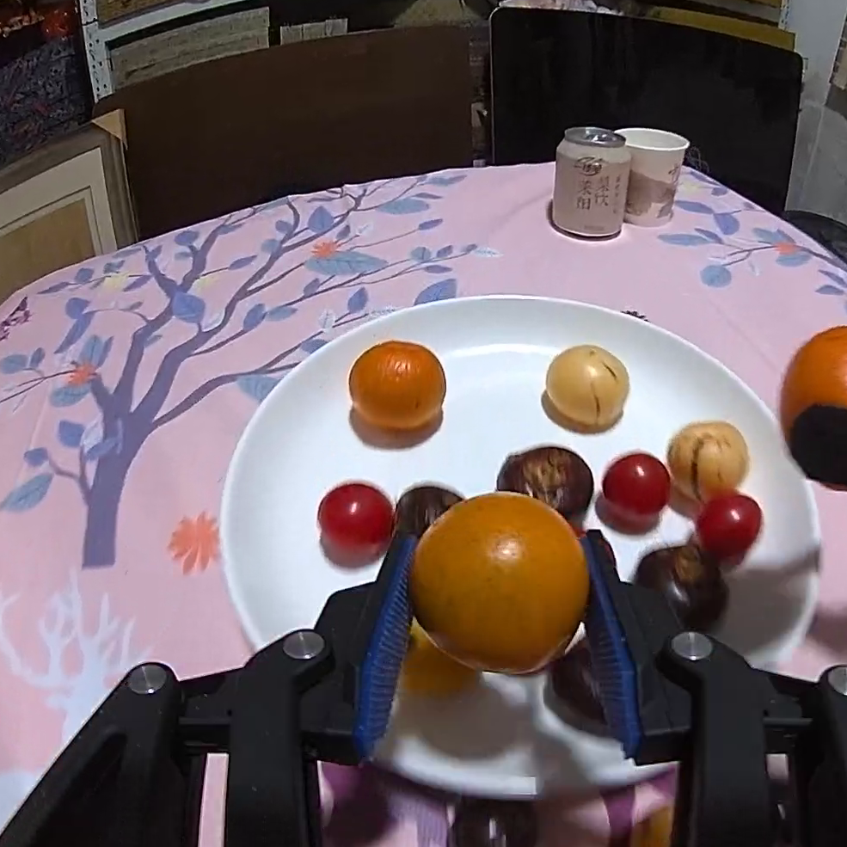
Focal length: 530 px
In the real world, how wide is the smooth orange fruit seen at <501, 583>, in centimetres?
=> 3.5 cm
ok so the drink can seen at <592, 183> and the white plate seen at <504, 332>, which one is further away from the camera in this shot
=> the drink can
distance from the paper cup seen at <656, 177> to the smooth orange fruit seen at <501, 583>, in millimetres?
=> 446 mm
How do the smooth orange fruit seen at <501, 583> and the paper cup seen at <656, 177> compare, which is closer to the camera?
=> the smooth orange fruit
